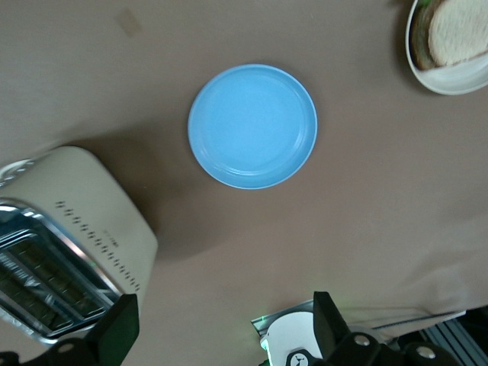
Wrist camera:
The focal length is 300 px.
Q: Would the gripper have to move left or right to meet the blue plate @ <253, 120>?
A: Right
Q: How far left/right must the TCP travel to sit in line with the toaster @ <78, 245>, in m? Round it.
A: Left: 0.19 m
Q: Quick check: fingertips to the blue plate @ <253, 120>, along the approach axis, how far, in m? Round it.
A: 0.31 m
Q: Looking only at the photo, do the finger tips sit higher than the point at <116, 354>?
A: Yes
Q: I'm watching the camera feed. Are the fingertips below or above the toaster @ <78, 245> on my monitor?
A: Below
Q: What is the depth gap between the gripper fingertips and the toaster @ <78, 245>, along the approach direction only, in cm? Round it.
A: 19 cm
